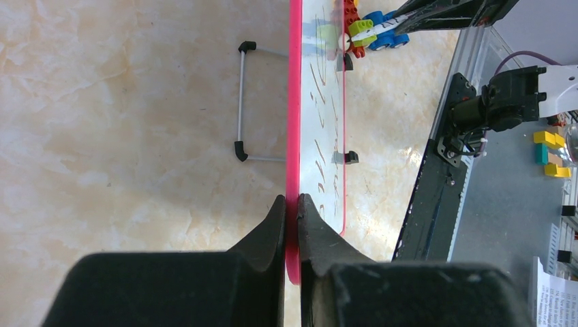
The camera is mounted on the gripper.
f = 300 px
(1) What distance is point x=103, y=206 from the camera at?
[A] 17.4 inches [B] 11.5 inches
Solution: [B] 11.5 inches
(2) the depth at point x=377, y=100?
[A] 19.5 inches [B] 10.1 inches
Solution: [A] 19.5 inches
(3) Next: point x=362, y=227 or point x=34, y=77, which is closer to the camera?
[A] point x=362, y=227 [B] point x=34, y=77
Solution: [B] point x=34, y=77
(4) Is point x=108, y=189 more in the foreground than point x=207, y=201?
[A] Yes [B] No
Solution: [A] Yes
